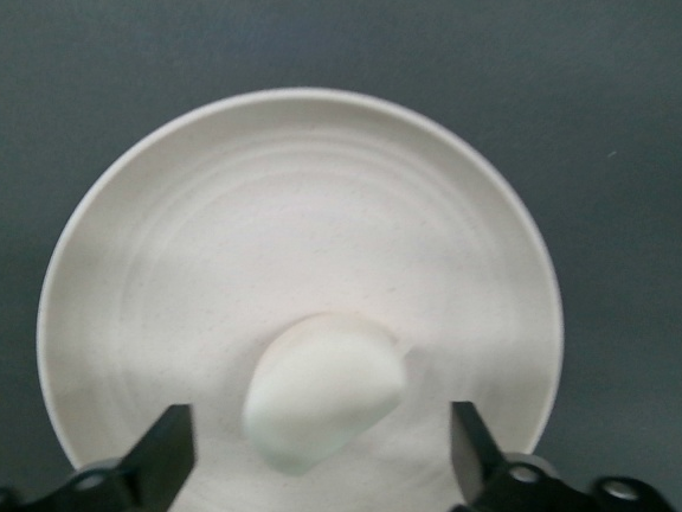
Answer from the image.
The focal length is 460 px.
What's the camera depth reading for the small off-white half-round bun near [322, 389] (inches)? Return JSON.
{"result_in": 7.4}
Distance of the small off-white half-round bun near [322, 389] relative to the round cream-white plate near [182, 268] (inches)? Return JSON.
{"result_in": 3.0}
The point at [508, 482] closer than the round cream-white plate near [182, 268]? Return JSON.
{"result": true}
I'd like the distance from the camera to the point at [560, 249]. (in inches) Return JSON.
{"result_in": 7.7}
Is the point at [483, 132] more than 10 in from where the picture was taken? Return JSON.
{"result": false}
